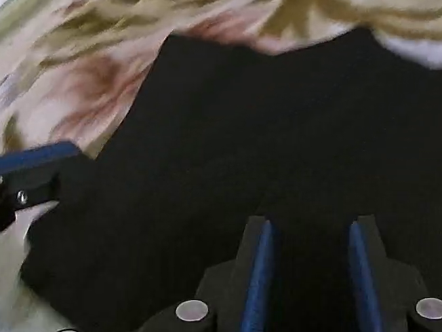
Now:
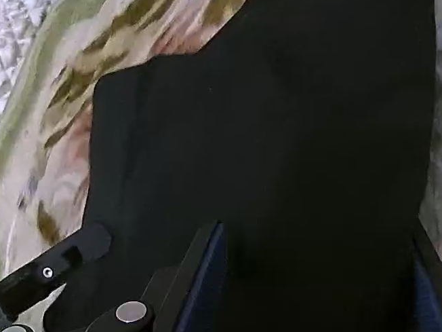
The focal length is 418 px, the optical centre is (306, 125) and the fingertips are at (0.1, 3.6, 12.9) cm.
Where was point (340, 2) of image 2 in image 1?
[430, 77]
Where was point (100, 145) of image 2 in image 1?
[153, 97]
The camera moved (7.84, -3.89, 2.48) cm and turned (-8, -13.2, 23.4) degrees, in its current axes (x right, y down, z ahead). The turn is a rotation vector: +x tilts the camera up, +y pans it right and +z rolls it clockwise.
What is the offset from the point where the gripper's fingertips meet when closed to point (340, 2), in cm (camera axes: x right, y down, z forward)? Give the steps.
In image 1: (430, 77)
Lens distortion: small
With the camera's turn undone = (430, 77) rotated by (8, 13.2, -23.4) degrees = (501, -63)
Shift in x = 501 - 340 = 161 px
Pixels from centre = 501 - 306 = 195 px
Depth = (focal length * move right - pixels from centre * move ahead) / shift = (418 * 7.84 - 195 * 2.48) / 161 = (3277.12 - 483.6) / 161 = 2793.52 / 161 = 17.4 cm
Right of the camera: about 1.5 cm
Down from the camera: about -5.3 cm
From the fingertips = (right, down, depth) - fingertips = (1.5, -5.3, 17.4) - (0.1, 3.6, 12.9) = (1.4, -8.9, 4.5) cm
Between the fingers? no
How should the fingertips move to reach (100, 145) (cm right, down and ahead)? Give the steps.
In image 1: (153, 97)
Lens distortion: too large to triangulate
Depth: about 22.1 cm
Right of the camera: about -11.9 cm
Down from the camera: about 1.2 cm
From the fingertips = (right, down, depth) - fingertips = (-11.9, 1.2, 22.1) - (0.1, 3.6, 12.9) = (-12.0, -2.4, 9.2) cm
Between the fingers? no
